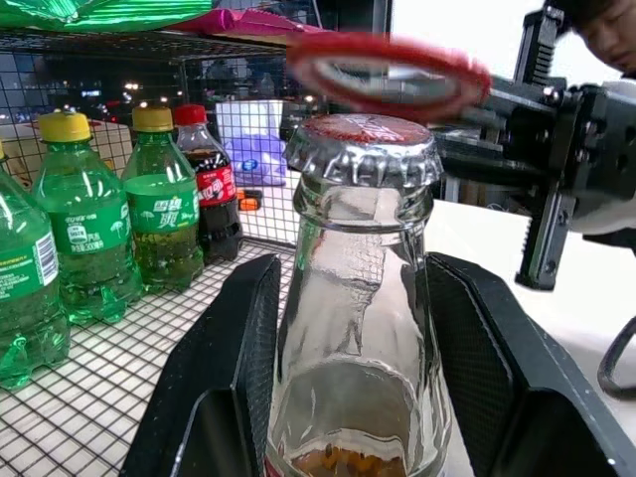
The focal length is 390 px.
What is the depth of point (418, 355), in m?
0.09
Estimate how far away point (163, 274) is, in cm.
34.4
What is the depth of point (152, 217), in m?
0.32
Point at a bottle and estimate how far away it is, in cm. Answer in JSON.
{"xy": [80, 193], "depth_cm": 26.8}
